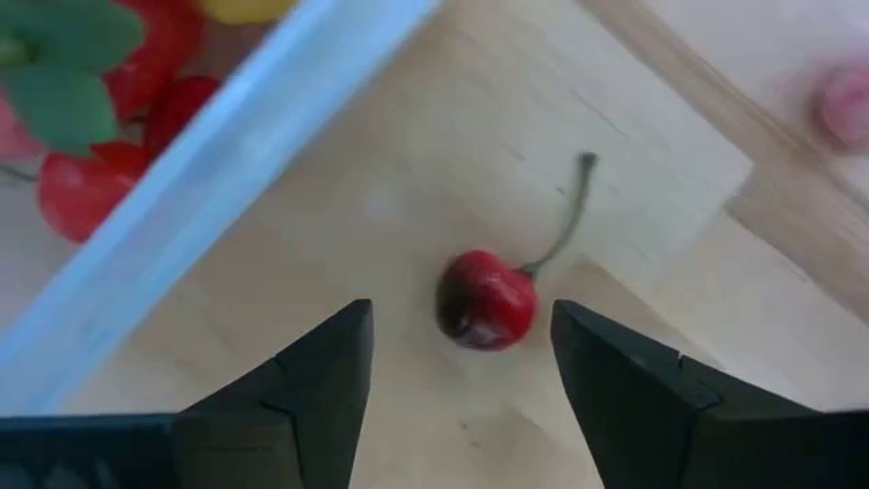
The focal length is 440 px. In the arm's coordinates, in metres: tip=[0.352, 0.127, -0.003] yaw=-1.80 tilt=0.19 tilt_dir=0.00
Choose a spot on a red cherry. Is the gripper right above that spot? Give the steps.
Red cherry: pixel (485, 302)
Spot straight below the gripper: (475, 319)
Gap right in the image ≈ 0.002 m
Gap up in the image ≈ 0.009 m
Image right, in the arm's axes = (cos(yaw), sin(yaw)) = (cos(-1.80), sin(-1.80)) = (-0.227, -0.974)
Image up, in the arm's axes = (-sin(yaw), cos(yaw)) = (0.974, -0.227)
Move = gap right × image right + gap up × image up = 0.002 × (-0.227, -0.974) + 0.009 × (0.974, -0.227) = (0.008, -0.004) m
Goal = tip + move = (0.352, 0.127) + (0.008, -0.004) = (0.360, 0.123) m
Distance to move = √(0.008² + (-0.004)²) = 0.009 m
Lined up (within 0.02 m)? 0.009 < 0.02, so yes
